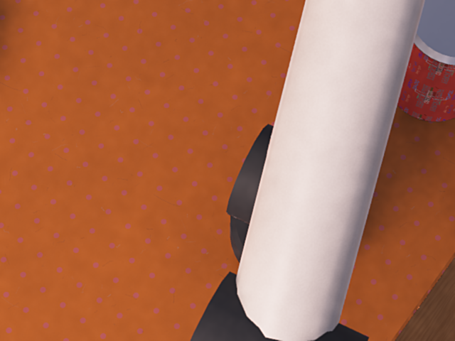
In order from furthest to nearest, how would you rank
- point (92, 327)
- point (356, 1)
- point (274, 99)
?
point (274, 99) > point (92, 327) > point (356, 1)

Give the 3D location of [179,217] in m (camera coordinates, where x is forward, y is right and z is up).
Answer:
(0.898, -0.037, -0.036)

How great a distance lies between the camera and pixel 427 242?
0.893 m

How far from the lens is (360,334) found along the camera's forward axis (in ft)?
1.836

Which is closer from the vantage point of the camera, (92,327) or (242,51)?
(92,327)

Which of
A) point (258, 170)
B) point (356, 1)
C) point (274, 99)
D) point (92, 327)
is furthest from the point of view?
point (274, 99)

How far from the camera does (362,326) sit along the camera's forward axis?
87.0cm

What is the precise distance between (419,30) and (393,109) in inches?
12.09

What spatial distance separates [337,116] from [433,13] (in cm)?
34.1

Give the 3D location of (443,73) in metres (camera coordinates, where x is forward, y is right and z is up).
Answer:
(0.843, 0.155, 0.070)

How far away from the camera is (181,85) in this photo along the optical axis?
937 mm

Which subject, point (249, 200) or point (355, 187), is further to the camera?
point (249, 200)

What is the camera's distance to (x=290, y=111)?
53.5 centimetres

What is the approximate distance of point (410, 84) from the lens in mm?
883

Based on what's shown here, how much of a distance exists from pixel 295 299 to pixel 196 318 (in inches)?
13.44

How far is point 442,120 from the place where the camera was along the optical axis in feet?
3.023

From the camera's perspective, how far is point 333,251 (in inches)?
21.12

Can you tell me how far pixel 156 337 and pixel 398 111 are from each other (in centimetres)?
26.1

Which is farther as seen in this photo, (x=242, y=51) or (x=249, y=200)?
(x=242, y=51)

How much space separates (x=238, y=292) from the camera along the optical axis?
0.554m

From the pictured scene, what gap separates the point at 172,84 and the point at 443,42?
225 mm

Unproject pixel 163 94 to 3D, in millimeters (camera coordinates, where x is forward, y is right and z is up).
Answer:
(934, -51, 60)

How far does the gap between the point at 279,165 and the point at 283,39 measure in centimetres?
42.8
